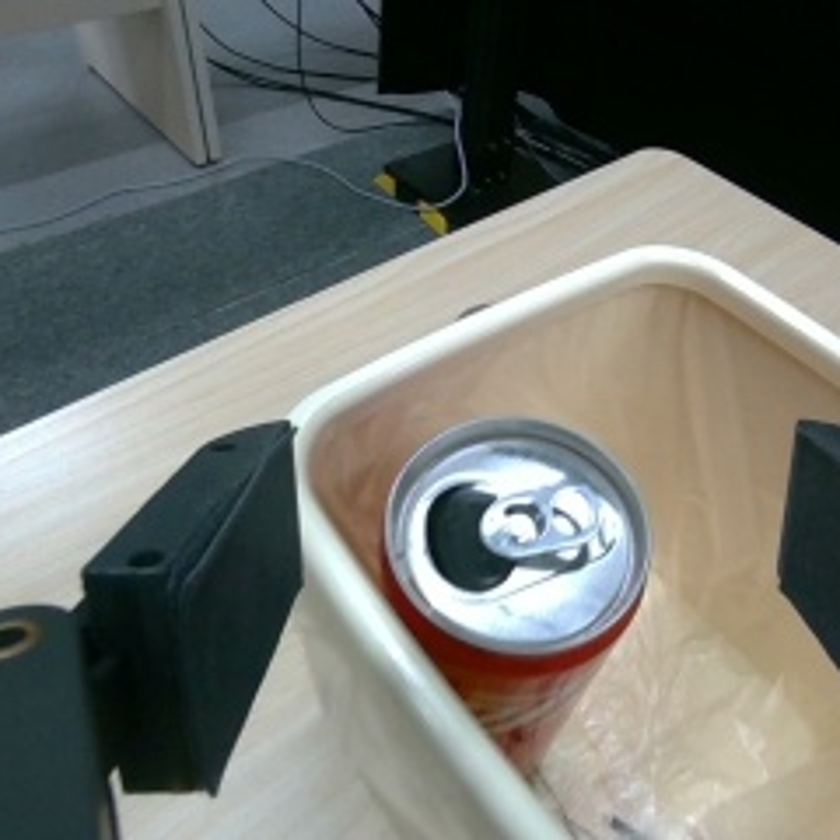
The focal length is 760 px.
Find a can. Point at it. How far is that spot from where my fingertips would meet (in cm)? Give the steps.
Where the fingertips would meet: at (551, 470), depth ≈ 11.4 cm
Can: at (516, 530), depth ≈ 15.4 cm
Ahead = object depth - fingertip depth = 15.4 - 11.4 = 4.0 cm
Right of the fingertips ≈ -0.4 cm
Down from the fingertips ≈ 1.5 cm
Total distance = sqrt(ahead^2 + right^2 + down^2) = sqrt(4.0^2 + (-0.4)^2 + 1.5^2) = 4.3 cm
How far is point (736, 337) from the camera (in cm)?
23.4
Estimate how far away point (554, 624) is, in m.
0.144
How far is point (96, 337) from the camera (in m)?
1.249
